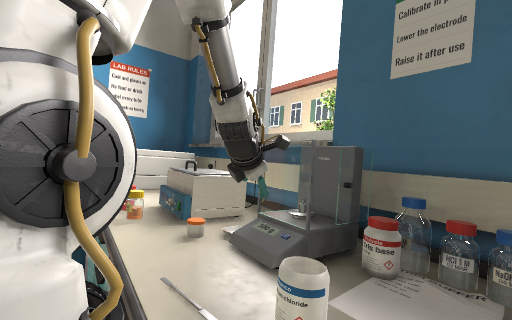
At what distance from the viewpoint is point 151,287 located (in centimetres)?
45.7

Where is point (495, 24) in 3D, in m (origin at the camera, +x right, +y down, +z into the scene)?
(0.607, -0.344, 0.628)

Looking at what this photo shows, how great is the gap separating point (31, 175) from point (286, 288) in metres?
0.33

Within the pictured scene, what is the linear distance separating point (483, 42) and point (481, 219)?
1.491 ft

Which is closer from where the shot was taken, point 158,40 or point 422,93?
point 422,93

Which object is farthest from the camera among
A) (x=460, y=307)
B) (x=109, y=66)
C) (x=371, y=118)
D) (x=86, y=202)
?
(x=109, y=66)

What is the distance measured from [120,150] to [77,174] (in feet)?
0.10

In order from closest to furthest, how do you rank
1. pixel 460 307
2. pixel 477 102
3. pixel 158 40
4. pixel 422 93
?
1. pixel 460 307
2. pixel 477 102
3. pixel 422 93
4. pixel 158 40

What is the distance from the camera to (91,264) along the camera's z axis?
57.36 inches

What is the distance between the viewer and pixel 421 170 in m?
0.74

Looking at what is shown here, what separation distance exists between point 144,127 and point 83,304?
2258 mm

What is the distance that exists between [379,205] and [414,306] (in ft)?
1.20

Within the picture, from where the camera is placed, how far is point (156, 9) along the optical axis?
2.18 meters

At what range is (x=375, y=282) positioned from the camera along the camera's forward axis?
54.3cm

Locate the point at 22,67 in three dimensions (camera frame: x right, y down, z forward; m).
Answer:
(-0.100, -0.039, 0.106)

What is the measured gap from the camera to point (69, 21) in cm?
12.5

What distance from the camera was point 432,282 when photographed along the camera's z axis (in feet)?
1.81

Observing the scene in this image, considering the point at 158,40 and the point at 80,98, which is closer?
the point at 80,98

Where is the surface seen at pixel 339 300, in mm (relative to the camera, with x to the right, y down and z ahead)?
(155, 261, 460)

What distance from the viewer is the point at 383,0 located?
86.8 cm

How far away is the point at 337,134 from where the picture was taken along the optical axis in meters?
0.99

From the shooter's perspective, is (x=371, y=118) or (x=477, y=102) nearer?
(x=477, y=102)

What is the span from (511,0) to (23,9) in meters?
0.94
